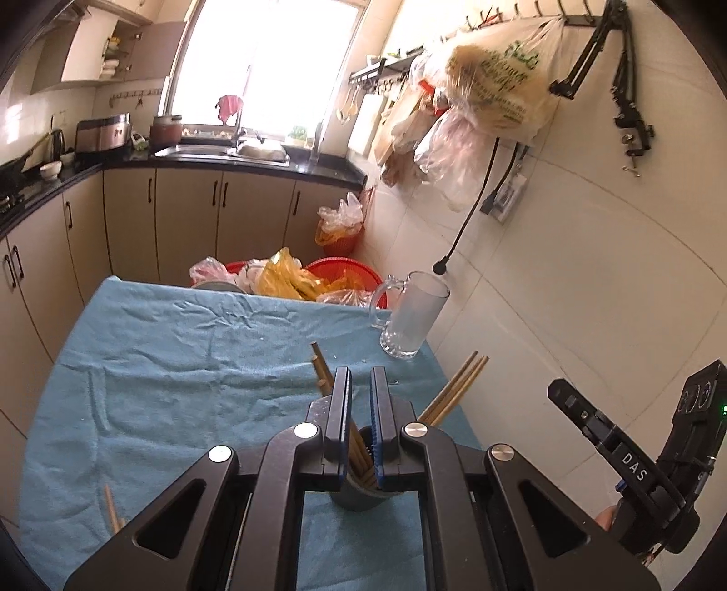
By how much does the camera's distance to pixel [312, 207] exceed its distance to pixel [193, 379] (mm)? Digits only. 1011
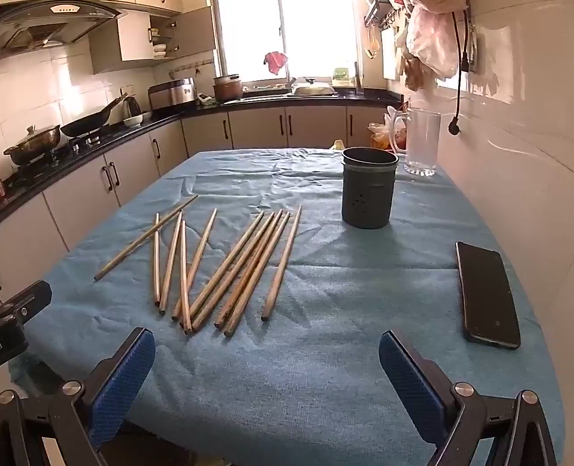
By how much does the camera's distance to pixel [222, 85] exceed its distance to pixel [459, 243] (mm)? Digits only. 1477
